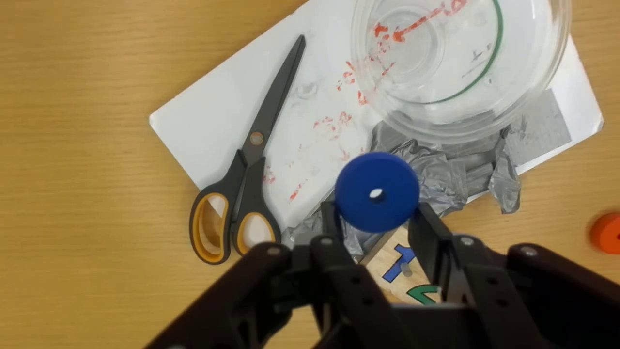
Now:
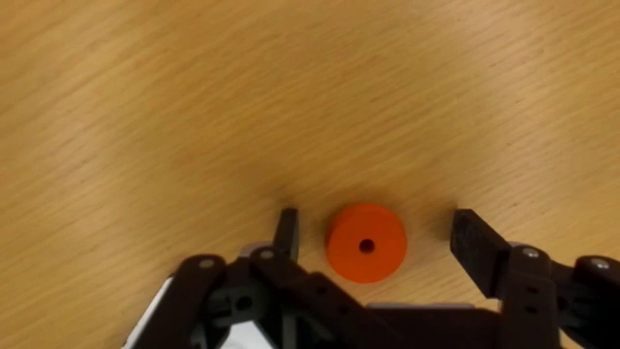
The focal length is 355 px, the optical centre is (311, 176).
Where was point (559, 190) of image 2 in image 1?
out of view
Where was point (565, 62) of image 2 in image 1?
out of view
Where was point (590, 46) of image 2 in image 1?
out of view
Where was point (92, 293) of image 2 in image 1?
out of view
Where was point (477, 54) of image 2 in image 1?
out of view
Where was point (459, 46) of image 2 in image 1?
out of view
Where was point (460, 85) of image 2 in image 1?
out of view
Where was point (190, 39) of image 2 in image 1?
out of view
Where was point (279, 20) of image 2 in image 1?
out of view
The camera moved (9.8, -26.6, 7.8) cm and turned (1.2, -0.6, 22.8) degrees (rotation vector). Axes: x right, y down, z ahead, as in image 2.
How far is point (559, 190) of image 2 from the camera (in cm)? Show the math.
Match in image 1: out of view, so can't triangulate
Depth by eye ≈ 16.6 cm
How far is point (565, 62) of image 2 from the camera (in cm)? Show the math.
Match in image 1: out of view, so can't triangulate
Depth by eye ≈ 15.1 cm
